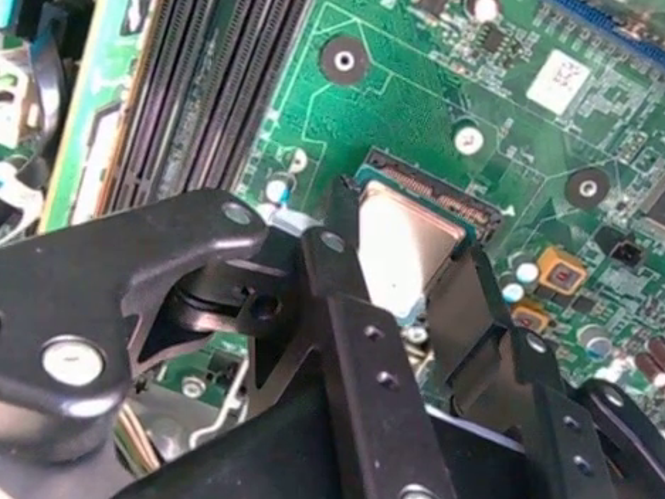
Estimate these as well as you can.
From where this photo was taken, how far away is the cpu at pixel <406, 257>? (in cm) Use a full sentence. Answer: Relative to the camera, the cpu at pixel <406, 257> sits at a depth of 15.0 centimetres.
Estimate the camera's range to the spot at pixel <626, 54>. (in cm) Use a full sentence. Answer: The spot at pixel <626, 54> lies at roughly 13.9 centimetres from the camera.
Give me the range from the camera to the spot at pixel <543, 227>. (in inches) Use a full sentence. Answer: In this image, the depth of the spot at pixel <543, 227> is roughly 6.3 inches.
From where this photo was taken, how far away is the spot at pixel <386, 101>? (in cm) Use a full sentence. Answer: In camera coordinates, the spot at pixel <386, 101> has a depth of 14.9 centimetres.
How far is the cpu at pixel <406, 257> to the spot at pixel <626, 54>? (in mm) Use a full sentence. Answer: Measured in 3D, the distance from the cpu at pixel <406, 257> to the spot at pixel <626, 54> is 75 millimetres.
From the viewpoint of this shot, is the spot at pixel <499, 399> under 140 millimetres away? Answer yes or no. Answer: yes
